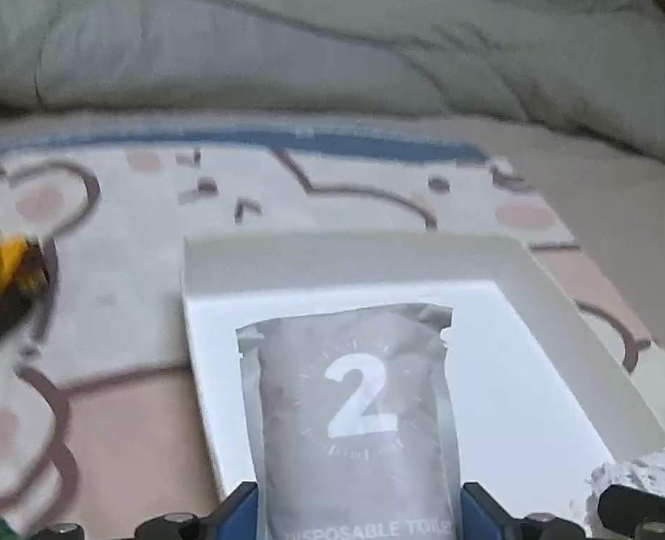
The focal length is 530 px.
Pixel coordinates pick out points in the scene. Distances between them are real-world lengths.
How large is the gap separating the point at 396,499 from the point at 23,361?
10.97 inches

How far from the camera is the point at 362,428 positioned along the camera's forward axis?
13.8cm

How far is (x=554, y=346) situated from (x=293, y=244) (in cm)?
21.4

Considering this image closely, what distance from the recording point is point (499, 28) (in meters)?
0.764

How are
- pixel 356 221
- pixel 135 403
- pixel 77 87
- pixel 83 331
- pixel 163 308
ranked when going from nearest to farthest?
pixel 135 403
pixel 83 331
pixel 163 308
pixel 356 221
pixel 77 87

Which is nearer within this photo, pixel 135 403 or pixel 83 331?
pixel 135 403

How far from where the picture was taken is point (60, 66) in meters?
0.558

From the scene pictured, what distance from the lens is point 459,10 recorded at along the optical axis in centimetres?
75.2

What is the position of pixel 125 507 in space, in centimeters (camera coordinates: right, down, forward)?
(-10.8, 11.7, 23.8)

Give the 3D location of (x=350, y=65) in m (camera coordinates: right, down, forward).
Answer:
(0.021, -0.281, 0.687)

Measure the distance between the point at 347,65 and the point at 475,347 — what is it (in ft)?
1.509

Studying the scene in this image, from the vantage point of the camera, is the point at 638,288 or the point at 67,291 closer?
the point at 67,291

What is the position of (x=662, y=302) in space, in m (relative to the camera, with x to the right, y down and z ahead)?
(0.371, 0.022, 0.519)

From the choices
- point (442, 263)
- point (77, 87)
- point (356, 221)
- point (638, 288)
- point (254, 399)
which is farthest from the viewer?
point (77, 87)

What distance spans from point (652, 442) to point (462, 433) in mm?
132

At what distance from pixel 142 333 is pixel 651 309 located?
1.632ft

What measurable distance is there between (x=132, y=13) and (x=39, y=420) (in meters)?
0.545

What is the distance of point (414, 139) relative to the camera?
65.7 cm

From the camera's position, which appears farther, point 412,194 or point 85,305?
point 412,194

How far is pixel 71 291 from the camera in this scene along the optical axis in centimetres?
35.3

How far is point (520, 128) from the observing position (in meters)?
0.819

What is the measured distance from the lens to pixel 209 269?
1.165 feet

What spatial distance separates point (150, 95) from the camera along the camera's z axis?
610 millimetres
